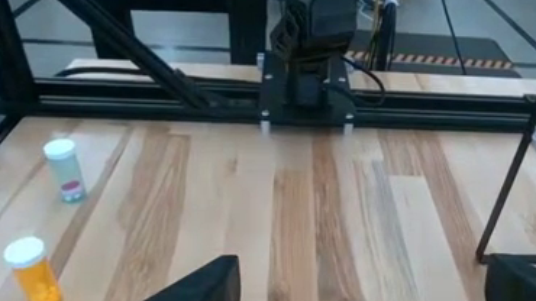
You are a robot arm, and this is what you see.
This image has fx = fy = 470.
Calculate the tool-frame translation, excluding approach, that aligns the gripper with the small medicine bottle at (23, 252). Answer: 23 centimetres left, 10 centimetres down
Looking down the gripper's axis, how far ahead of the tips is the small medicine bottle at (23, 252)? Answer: ~21 centimetres
